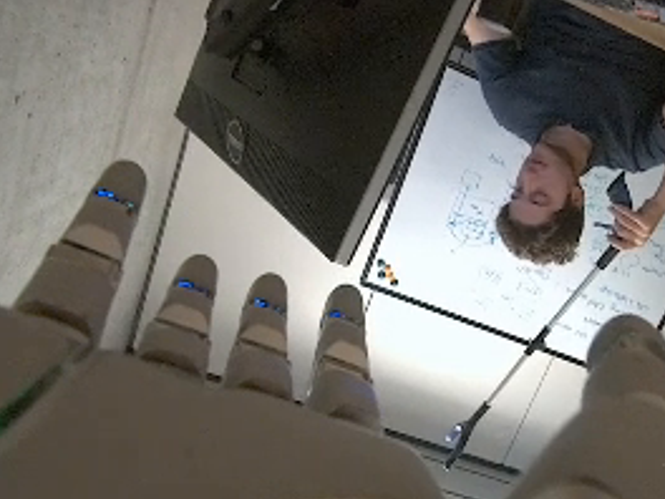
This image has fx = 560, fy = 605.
[INFO] range the surface at (x=268, y=46) to the surface at (x=59, y=182) (m): 0.52
[INFO] range the surface at (x=149, y=3) to the surface at (x=290, y=217) (m): 0.81
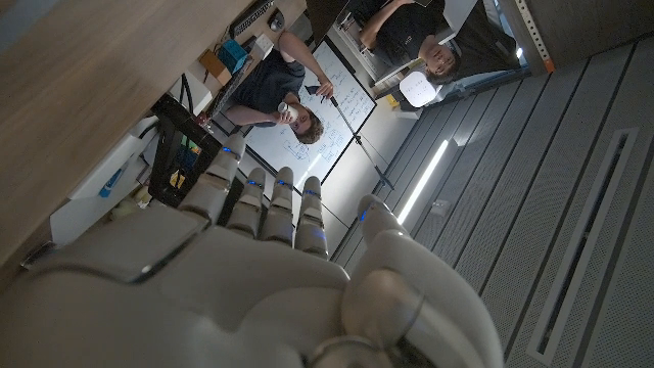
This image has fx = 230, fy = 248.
[INFO] range the surface at (x=579, y=342) to the surface at (x=469, y=140) (m): 1.48
[INFO] range the surface at (x=418, y=208) to the surface at (x=151, y=154) (m): 1.77
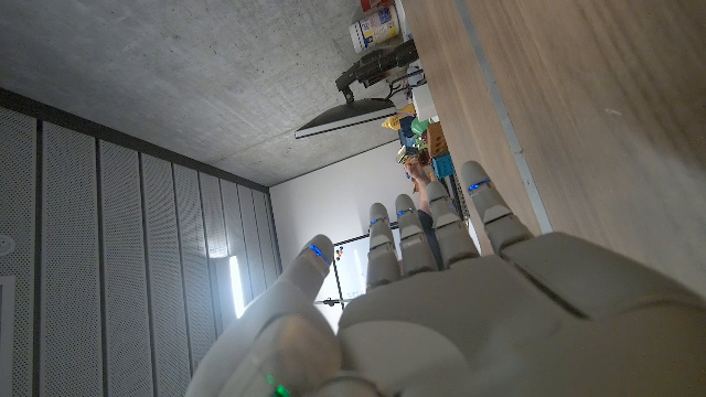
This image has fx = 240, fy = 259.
[INFO] range the surface at (x=181, y=304) to the surface at (x=595, y=118) (m): 1.76
[INFO] range the surface at (x=439, y=170) to the surface at (x=199, y=176) (m): 1.74
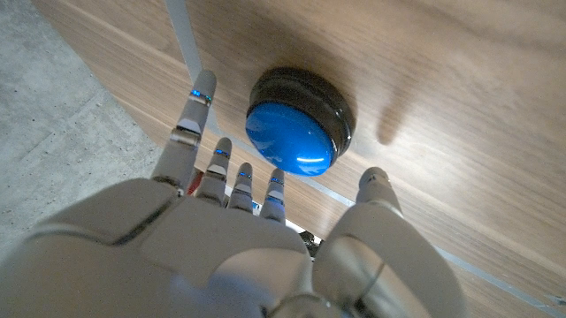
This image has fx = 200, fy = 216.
[INFO] range the surface at (x=201, y=163) to the surface at (x=289, y=152) (m): 0.35
[INFO] range the surface at (x=91, y=27) to the surface at (x=127, y=22) (m): 0.08
